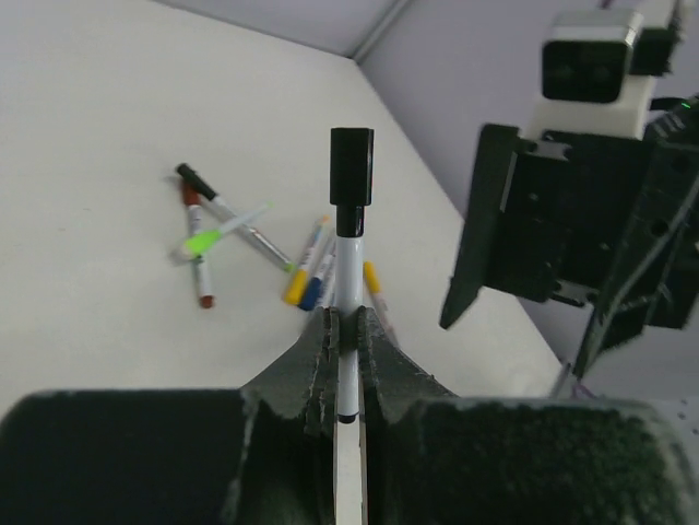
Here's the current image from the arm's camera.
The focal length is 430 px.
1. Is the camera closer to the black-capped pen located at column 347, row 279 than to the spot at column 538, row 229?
yes
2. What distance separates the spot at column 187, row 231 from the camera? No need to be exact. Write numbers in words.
thirty-eight centimetres
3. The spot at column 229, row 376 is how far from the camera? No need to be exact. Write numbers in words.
thirty-three centimetres
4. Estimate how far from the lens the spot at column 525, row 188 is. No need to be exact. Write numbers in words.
twenty-five centimetres
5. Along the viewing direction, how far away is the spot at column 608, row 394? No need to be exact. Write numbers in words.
seventy-five centimetres
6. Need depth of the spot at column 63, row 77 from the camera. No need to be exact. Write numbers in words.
thirty-eight centimetres
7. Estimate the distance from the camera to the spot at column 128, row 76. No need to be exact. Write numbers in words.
forty-three centimetres
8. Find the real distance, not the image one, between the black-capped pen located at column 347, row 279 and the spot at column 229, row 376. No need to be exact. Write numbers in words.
twenty-three centimetres
